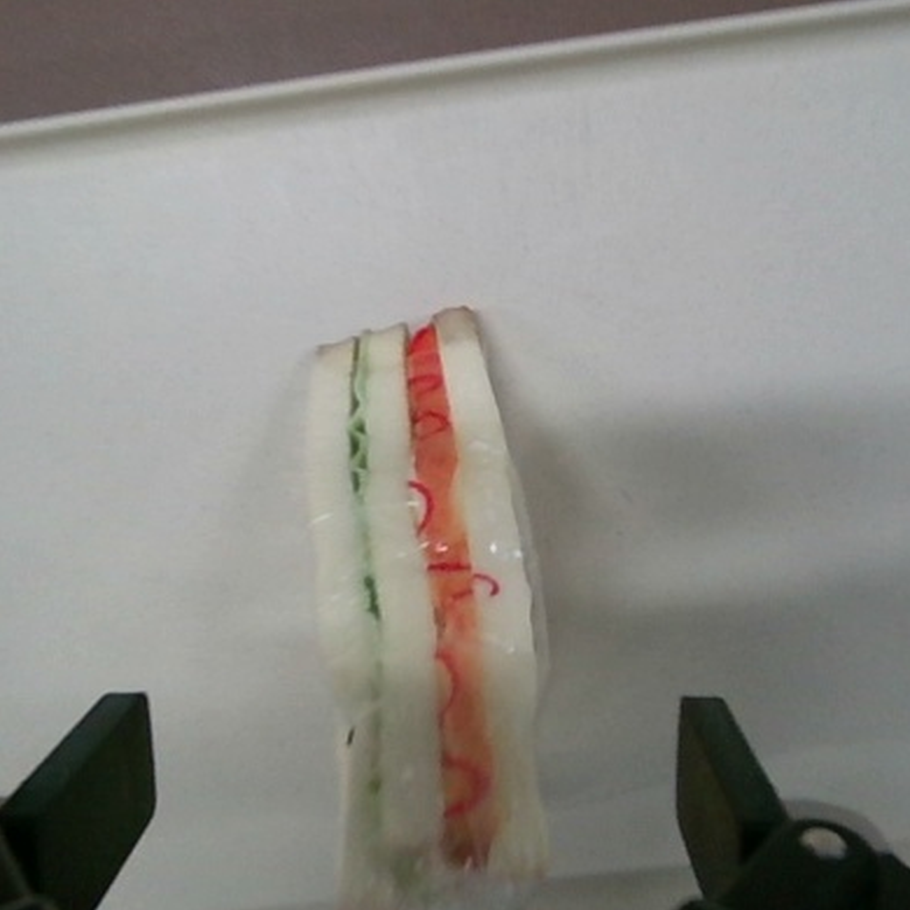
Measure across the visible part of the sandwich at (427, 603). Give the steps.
Physical size ≈ 14.2 cm
Opposite edges: (406, 327), (451, 897)
Size in the image = √((451 − 406)² + (897 − 327)²) = 572 px
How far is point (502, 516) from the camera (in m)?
0.210
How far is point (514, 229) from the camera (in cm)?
25.1
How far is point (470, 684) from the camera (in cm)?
19.8
